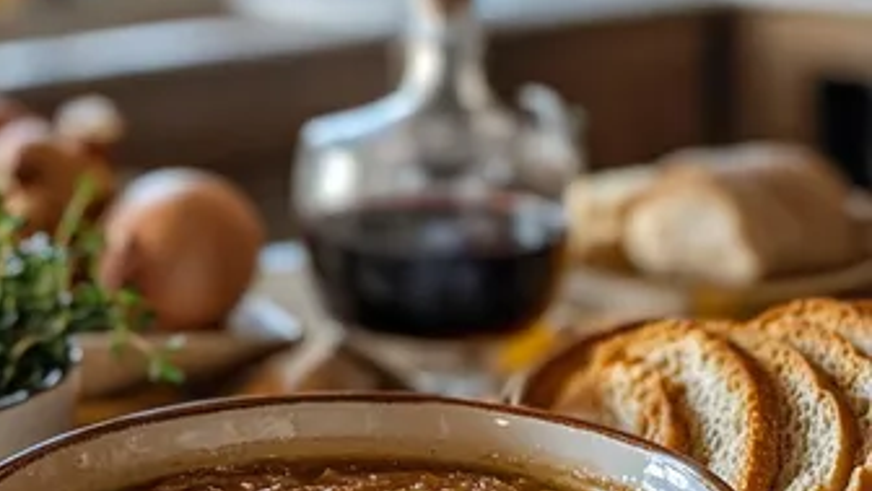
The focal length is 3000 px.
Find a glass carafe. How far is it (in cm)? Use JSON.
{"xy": [439, 196], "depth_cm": 138.8}
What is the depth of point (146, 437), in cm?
102.2
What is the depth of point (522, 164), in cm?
141.9
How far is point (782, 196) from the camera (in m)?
1.42
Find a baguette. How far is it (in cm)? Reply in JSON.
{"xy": [743, 216], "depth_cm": 138.3}
